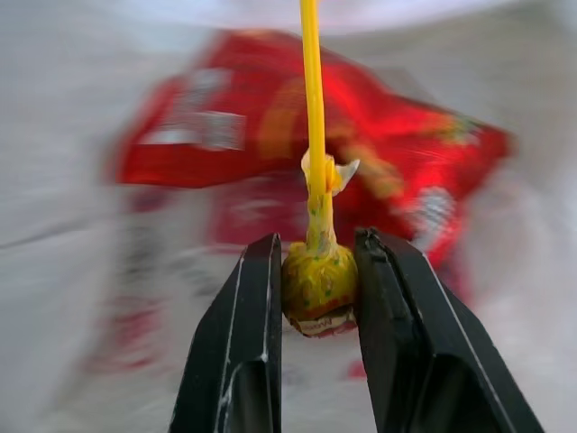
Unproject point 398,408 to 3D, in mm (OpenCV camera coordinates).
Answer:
(20, 34, 63)

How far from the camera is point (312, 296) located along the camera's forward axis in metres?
0.080

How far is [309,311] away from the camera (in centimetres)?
8.0

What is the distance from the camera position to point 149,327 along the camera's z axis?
162 mm

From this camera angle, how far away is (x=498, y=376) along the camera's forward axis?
0.187 ft

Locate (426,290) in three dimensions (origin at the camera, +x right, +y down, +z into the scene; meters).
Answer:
(0.026, 0.013, 0.066)

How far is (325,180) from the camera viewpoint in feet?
0.295

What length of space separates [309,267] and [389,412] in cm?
3.3

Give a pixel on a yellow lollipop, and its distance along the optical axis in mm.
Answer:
(315, 280), 81 mm

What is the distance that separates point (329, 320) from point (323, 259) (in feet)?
0.047

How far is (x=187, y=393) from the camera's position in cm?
5.6

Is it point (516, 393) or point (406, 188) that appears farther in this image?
point (406, 188)

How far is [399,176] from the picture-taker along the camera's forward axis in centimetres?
13.6

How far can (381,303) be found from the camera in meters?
0.067

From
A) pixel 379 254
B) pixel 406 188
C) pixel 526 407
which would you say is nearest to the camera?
pixel 526 407
